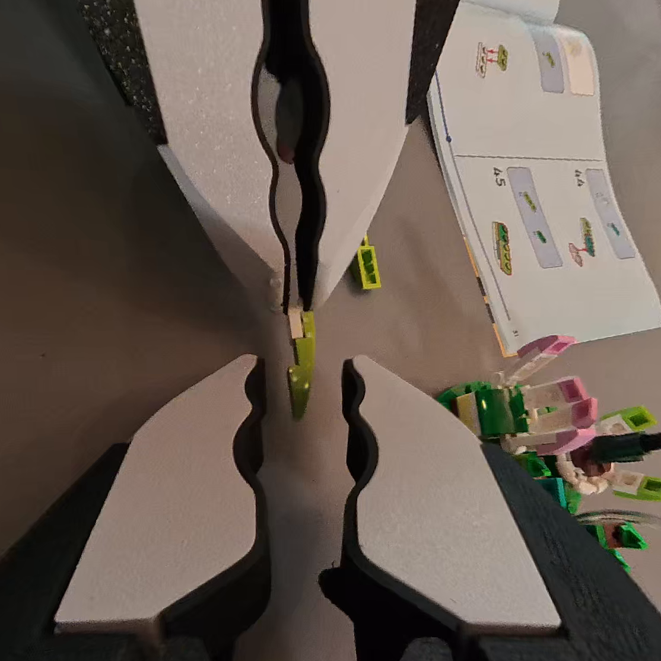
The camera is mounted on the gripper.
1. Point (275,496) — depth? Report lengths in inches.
Roughly 5.6in.
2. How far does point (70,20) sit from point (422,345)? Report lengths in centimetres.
Roughly 16.8cm.
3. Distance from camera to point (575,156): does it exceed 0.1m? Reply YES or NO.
YES.
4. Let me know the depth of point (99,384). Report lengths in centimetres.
Roughly 13.2cm.
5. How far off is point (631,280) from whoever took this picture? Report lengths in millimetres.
Roughly 275mm.
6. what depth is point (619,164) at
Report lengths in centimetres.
Roughly 31.2cm.
